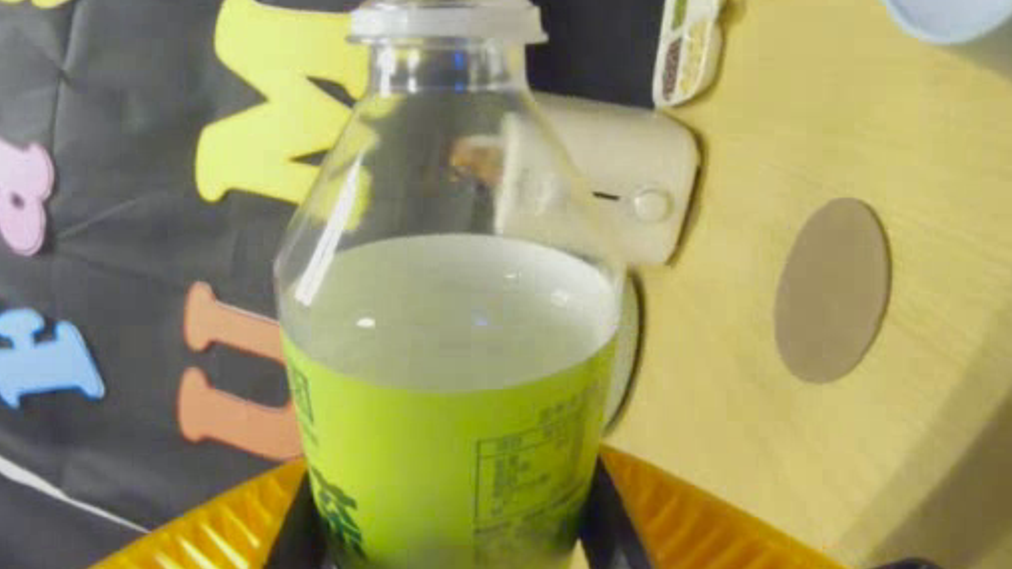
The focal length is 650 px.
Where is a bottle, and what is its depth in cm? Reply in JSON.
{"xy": [444, 274], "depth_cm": 9.1}
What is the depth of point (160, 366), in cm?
95.7
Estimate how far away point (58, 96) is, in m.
0.882
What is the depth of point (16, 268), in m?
0.961
